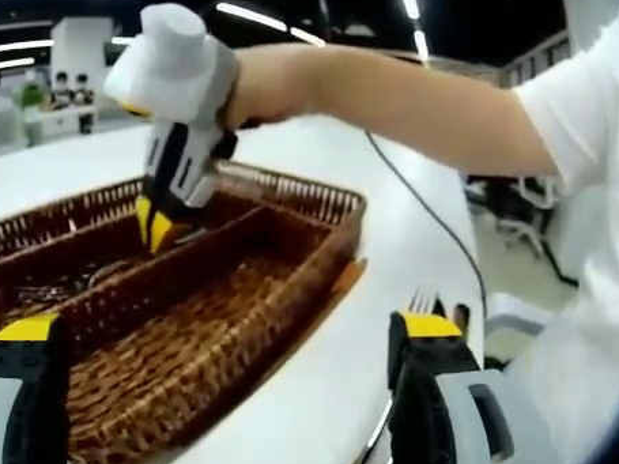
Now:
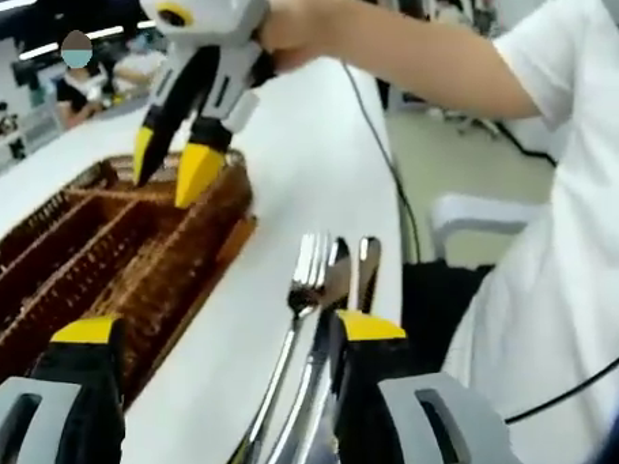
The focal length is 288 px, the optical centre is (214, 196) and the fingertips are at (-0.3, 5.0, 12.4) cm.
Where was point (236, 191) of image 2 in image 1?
[356, 229]
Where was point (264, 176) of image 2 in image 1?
[370, 225]
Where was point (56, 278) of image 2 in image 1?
[138, 268]
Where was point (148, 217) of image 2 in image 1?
[264, 227]
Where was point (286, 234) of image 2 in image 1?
[394, 281]
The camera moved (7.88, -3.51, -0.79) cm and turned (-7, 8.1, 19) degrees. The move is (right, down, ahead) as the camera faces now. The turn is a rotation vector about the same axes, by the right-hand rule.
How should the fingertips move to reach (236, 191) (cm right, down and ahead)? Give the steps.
In image 1: (356, 229)
Lens distortion: too large to triangulate
Depth by eye ≈ 28.2 cm
Right of the camera = (x − centre x) × depth / focal length = (236 − 214) × 28.2 / 288 = 2.2 cm
Down from the camera = (y − centre y) × depth / focal length = (191 − 196) × 28.2 / 288 = -0.5 cm
From the fingertips = (right, down, depth) − fingertips = (2.2, -0.5, 28.2) − (-0.3, 5.0, 12.4) = (2.5, -5.5, 15.8) cm
If I closed now, would that point be between the fingertips? no
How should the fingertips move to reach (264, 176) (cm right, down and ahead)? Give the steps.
In image 1: (370, 225)
Lens distortion: too large to triangulate
Depth by eye ≈ 35.1 cm
Right of the camera = (x − centre x) × depth / focal length = (264 − 214) × 35.1 / 288 = 6.1 cm
Down from the camera = (y − centre y) × depth / focal length = (176 − 196) × 35.1 / 288 = -2.4 cm
From the fingertips = (right, down, depth) − fingertips = (6.1, -2.4, 35.1) − (-0.3, 5.0, 12.4) = (6.4, -7.4, 22.7) cm
If I closed now, would that point be between the fingertips? no
